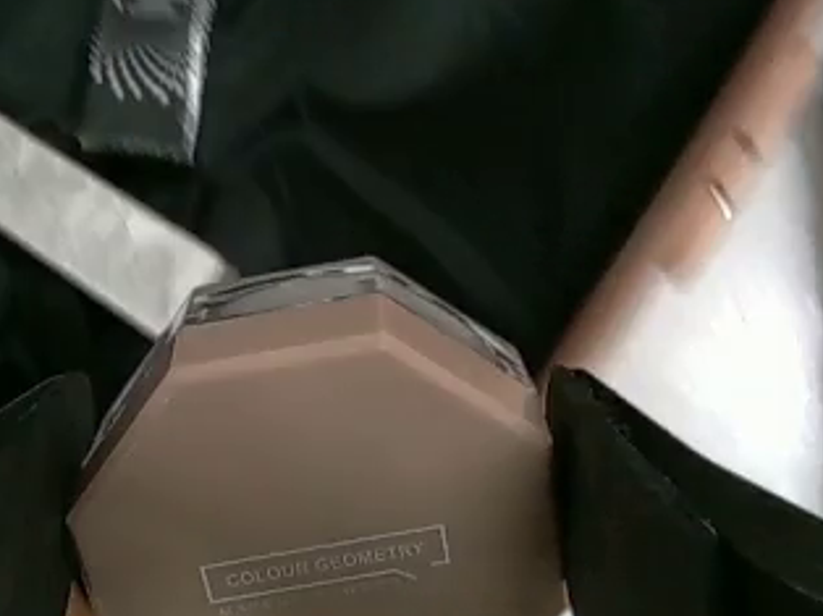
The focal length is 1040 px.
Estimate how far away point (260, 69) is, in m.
0.401
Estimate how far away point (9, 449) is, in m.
0.111
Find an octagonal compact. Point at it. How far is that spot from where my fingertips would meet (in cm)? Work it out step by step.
Where the fingertips would meet: pixel (322, 393), depth ≈ 14.9 cm
Octagonal compact: pixel (315, 554), depth ≈ 13.0 cm
Ahead = object depth - fingertip depth = 13.0 - 14.9 = -1.9 cm
Right of the fingertips ≈ 0.0 cm
Down from the fingertips ≈ 1.8 cm
Total distance = √(ahead² + right² + down²) = √((-1.9)² + 0.0² + 1.8²) = 2.6 cm
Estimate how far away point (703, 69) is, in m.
0.359
